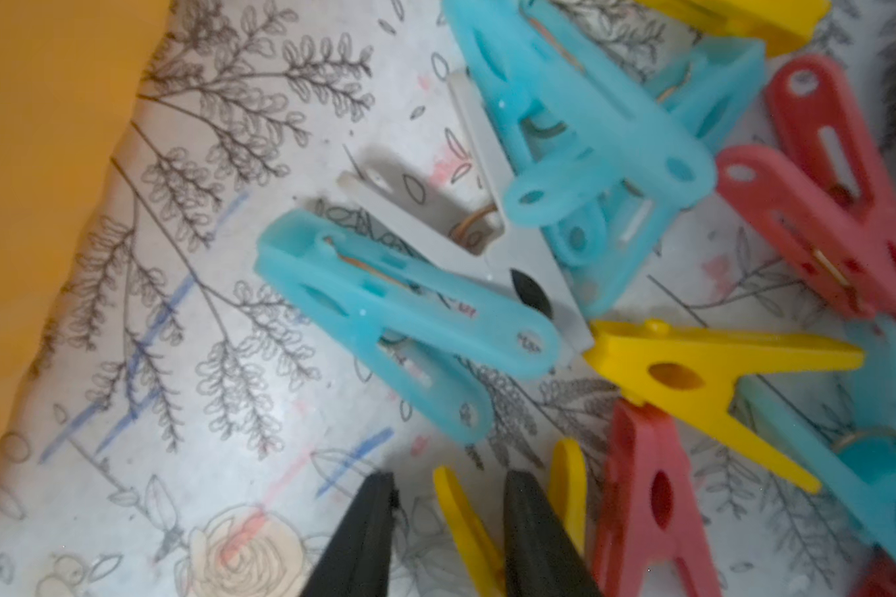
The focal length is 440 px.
Operator: fingertips to the red clothespin at (x=842, y=235) under 20 centimetres?
(a) Yes (b) No
Robot: (a)
